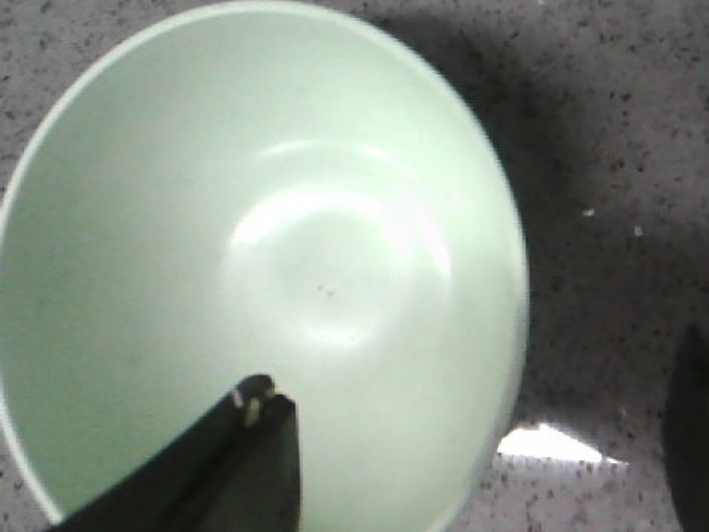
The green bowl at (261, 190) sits 131 mm from the gripper's fingertips.
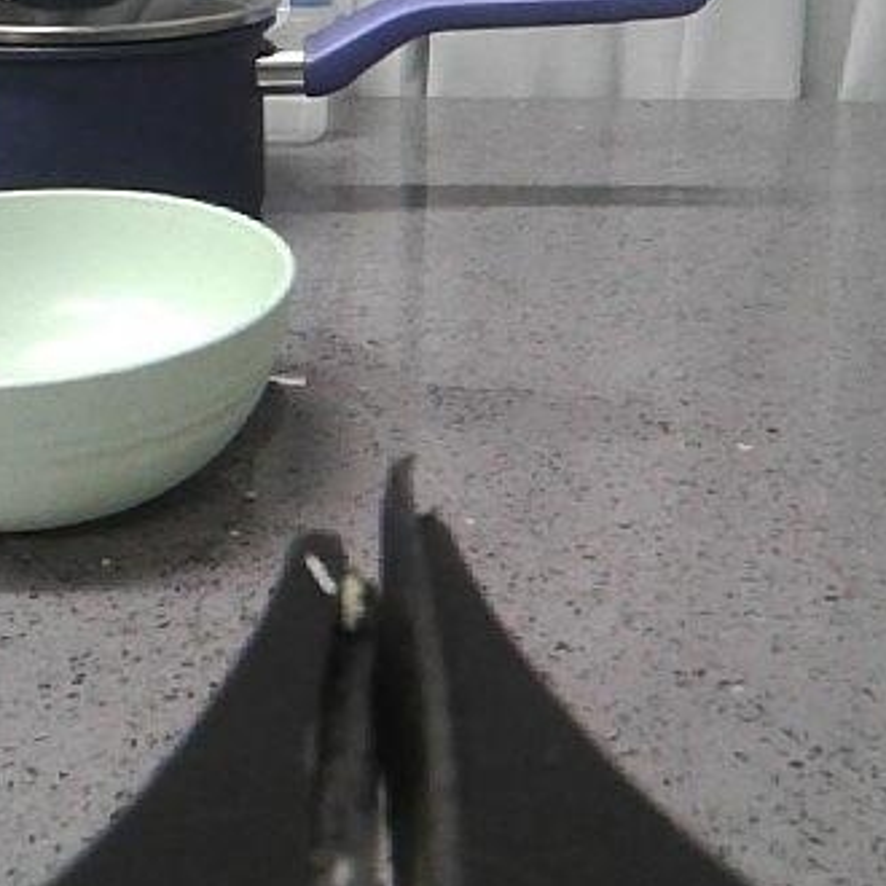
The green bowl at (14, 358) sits 286 mm from the gripper's fingertips.
